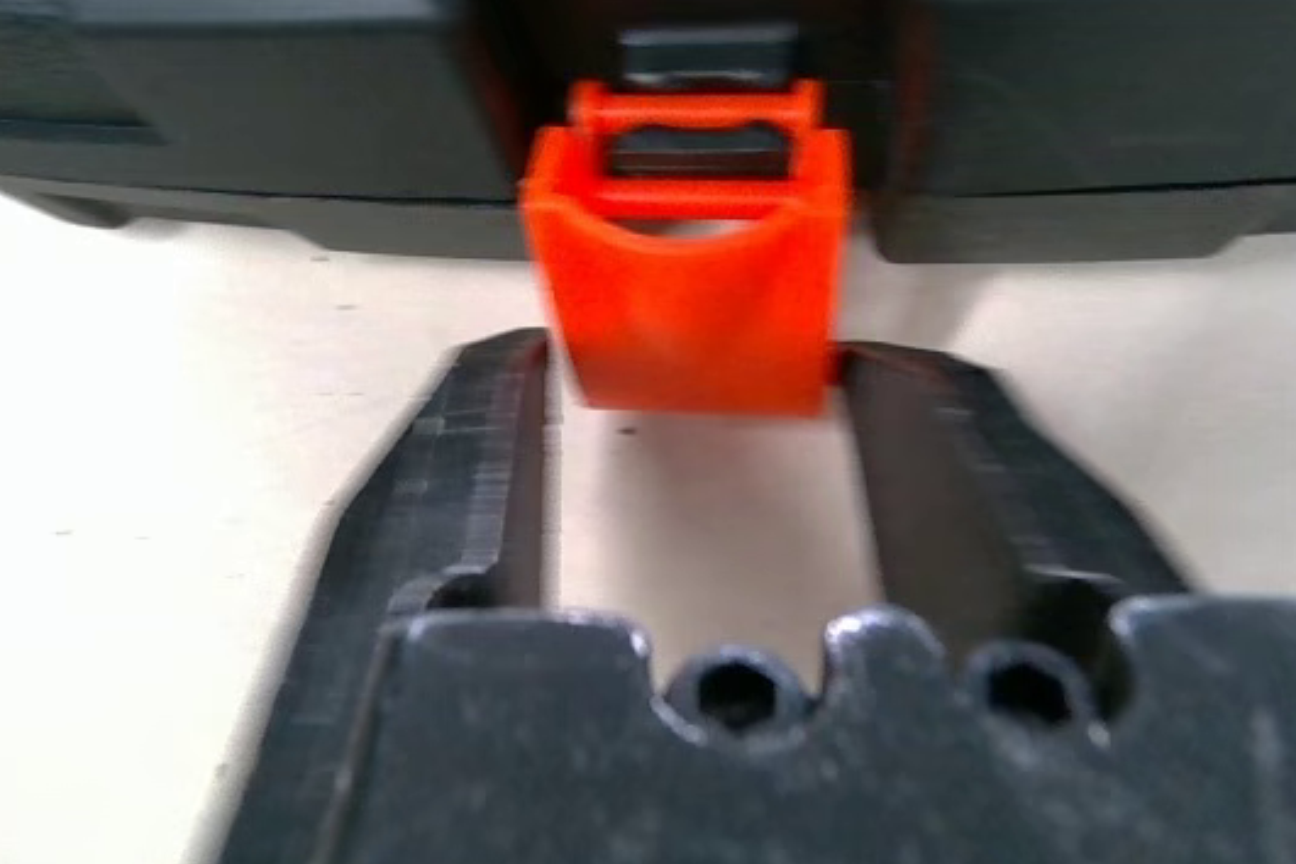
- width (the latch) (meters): 0.029
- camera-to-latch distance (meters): 0.089
